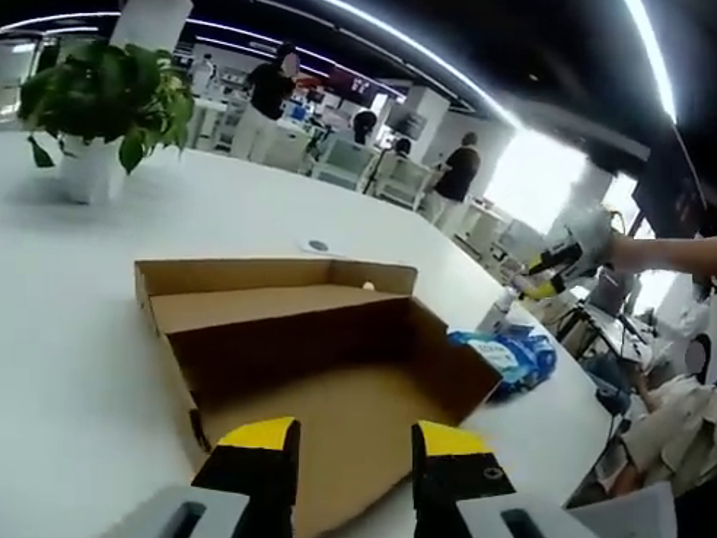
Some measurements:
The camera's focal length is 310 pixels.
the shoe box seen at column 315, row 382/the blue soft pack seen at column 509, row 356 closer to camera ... the shoe box
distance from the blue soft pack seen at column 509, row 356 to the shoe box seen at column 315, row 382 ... 326 mm
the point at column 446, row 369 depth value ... 336 mm
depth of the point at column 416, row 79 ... 5022 mm
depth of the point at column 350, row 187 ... 2679 mm
